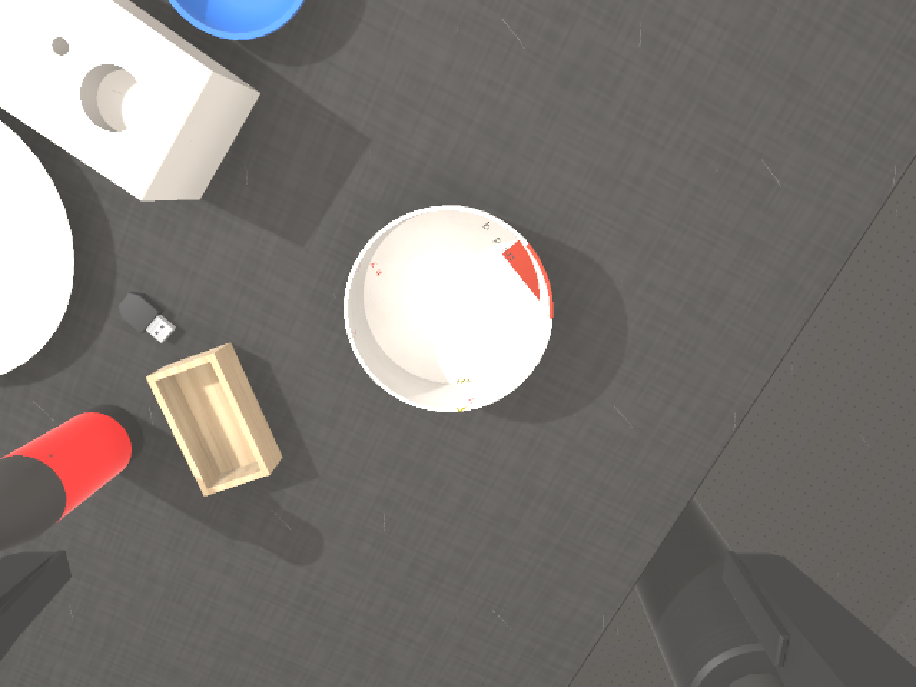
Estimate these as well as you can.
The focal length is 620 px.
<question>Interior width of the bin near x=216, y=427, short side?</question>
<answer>Approximately 0.04 meters.</answer>
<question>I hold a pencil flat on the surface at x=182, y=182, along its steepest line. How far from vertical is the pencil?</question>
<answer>Approximately 0 deg.</answer>
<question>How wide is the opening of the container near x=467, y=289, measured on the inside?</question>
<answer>Approximately 0.10 meters.</answer>
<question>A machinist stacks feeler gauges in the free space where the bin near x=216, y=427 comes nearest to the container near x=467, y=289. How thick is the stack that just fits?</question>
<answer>Approximately 0.08 meters.</answer>
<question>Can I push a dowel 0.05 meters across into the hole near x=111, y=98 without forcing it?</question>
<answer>No.</answer>
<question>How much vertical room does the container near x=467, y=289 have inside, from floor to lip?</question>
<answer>Approximately 0.04 meters.</answer>
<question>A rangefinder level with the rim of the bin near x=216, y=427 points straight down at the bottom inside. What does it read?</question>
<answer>Approximately 0.02 meters.</answer>
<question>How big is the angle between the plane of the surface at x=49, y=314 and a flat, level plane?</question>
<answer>Approximately 18 deg.</answer>
